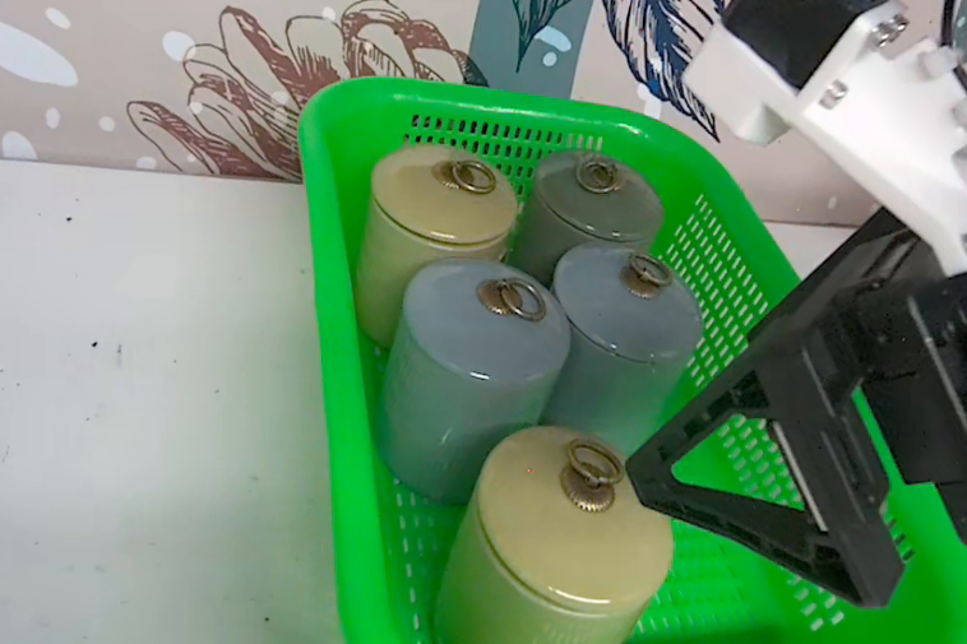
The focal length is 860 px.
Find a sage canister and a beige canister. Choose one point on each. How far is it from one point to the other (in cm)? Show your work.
Sage canister: pixel (556, 570), depth: about 30.2 cm
Beige canister: pixel (445, 204), depth: about 44.0 cm
Difference across the image: about 14.0 cm
Depth difference = 44.0 - 30.2 = 13.8 cm
Straight-line distance = sqrt(difference across the image^2 + depth difference^2) = sqrt(14.0^2 + 13.8^2) = 19.7 cm
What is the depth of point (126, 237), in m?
0.495
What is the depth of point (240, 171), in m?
0.603
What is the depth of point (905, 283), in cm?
20.0
